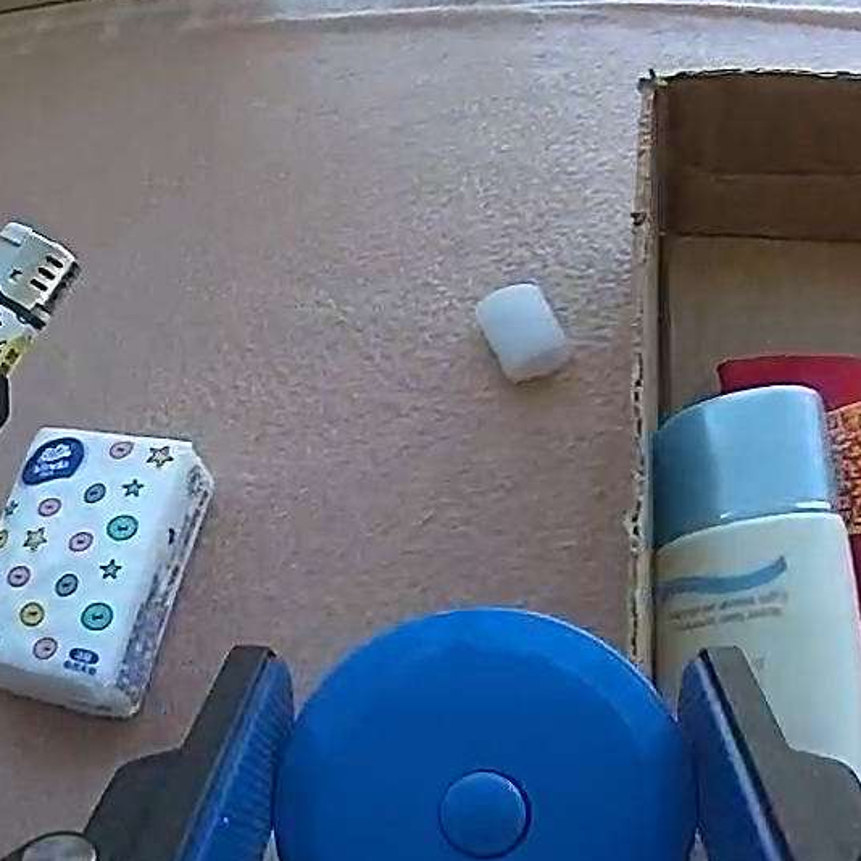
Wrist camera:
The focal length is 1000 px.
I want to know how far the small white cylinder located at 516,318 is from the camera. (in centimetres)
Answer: 30.0cm
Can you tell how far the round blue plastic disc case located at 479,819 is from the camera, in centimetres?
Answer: 10.7cm
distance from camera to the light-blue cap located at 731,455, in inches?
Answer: 8.1in
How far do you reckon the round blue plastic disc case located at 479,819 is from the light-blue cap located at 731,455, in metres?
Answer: 0.119m
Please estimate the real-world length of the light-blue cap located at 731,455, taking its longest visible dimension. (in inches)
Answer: 1.6in
